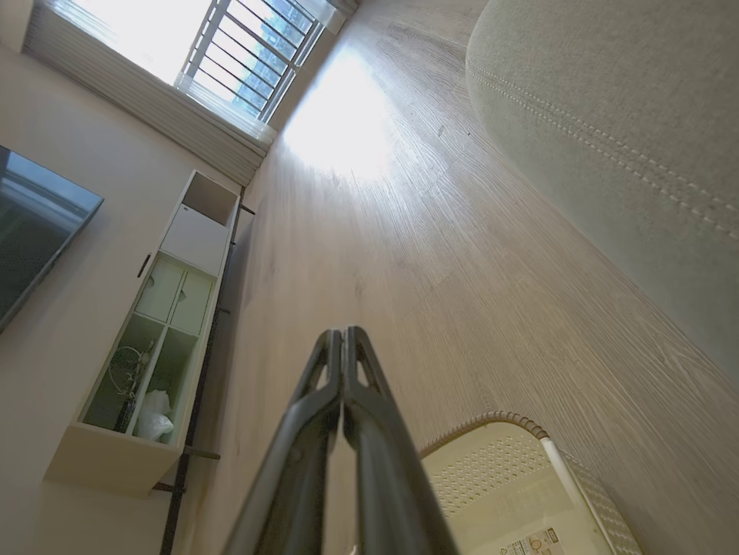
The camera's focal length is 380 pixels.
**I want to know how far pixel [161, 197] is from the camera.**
Judging by eye, pixel [161, 197] is 265.6 centimetres from the camera.

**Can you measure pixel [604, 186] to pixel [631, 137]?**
Pixel [604, 186] and pixel [631, 137] are 3.3 centimetres apart.

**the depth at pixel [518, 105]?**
Along the camera's viewing axis, pixel [518, 105] is 30.7 centimetres out.

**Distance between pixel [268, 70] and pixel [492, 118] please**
The estimated distance from pixel [492, 118] to pixel [268, 70] is 354.8 centimetres.

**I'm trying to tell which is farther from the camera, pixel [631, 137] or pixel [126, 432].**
In terms of distance to the camera, between pixel [631, 137] and pixel [126, 432] the larger belongs to pixel [126, 432].

